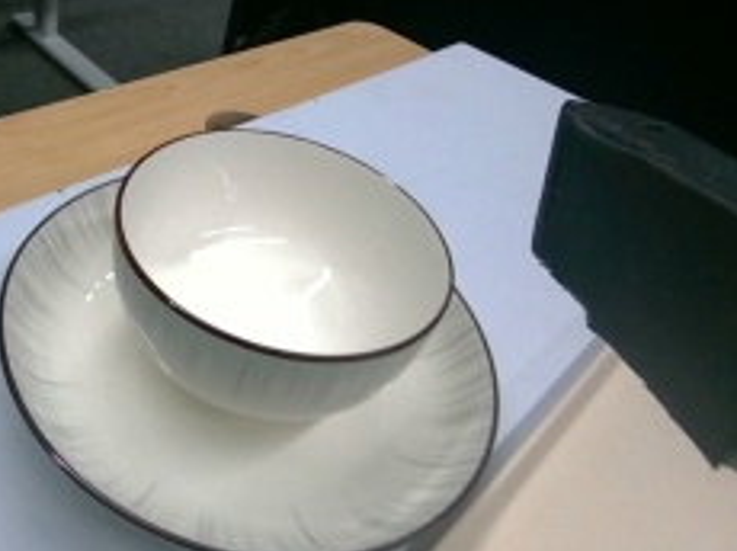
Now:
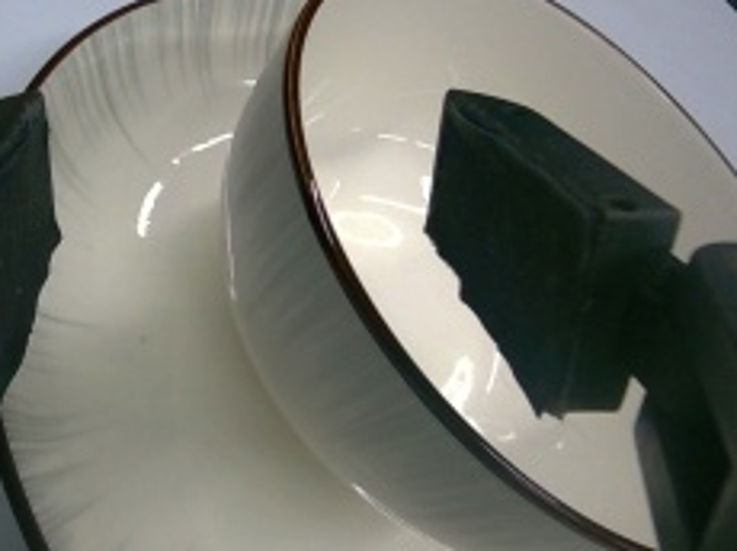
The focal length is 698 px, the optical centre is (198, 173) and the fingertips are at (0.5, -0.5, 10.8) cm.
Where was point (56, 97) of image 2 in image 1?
[23, 270]
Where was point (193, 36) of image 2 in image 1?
[98, 216]
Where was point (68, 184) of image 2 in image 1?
[42, 314]
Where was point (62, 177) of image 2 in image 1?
[38, 311]
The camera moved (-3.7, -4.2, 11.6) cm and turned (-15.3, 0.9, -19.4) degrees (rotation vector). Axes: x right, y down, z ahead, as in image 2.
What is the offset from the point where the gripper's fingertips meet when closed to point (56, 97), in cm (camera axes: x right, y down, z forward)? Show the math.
Match in image 1: (23, 270)
Lens distortion: small
Without the rotation = (23, 270) rotated by (15.3, -0.9, 19.4) degrees = (19, 19)
Shift in y = 19 - 97 = -78 px
Pixels from centre = 19 - 173 = -154 px
Depth = (focal length × move down - pixels from centre × move ahead) / shift = (698 × (-4.2) - (-154) × 11.6) / (-78) = (-2931.6 - (-1786.4)) / (-78) = -1145.2 / (-78) = 14.7 cm
Right of the camera = (x - centre x) × depth / focal length = (56 - 198) × 14.7 / 698 = -3.0 cm
Down from the camera = (y - centre y) × depth / focal length = (97 - 173) × 14.7 / 698 = -1.6 cm
Offset = (right, down, depth) - fingertips = (-3.0, -1.6, 14.7) - (0.5, -0.5, 10.8) = (-3.5, -1.1, 3.9) cm
Between the fingers? no
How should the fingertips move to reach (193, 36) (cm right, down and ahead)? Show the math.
Match in image 1: (98, 216)
Lens distortion: small
Without the rotation = (98, 216) rotated by (15.3, -0.9, 19.4) degrees = (107, -8)
Shift in x = 107 - 193 = -86 px
Pixels from centre = 107 - 198 = -91 px
Depth = (focal length × move right - pixels from centre × move ahead) / shift = (698 × (-3.7) - (-91) × 11.6) / (-86) = (-2582.6 - (-1055.6)) / (-86) = -1527 / (-86) = 17.8 cm
Right of the camera = (x - centre x) × depth / focal length = (193 - 198) × 17.8 / 698 = -0.1 cm
Down from the camera = (y - centre y) × depth / focal length = (36 - 173) × 17.8 / 698 = -3.5 cm
Offset = (right, down, depth) - fingertips = (-0.1, -3.5, 17.8) - (0.5, -0.5, 10.8) = (-0.6, -3.0, 7.0) cm
Between the fingers? no
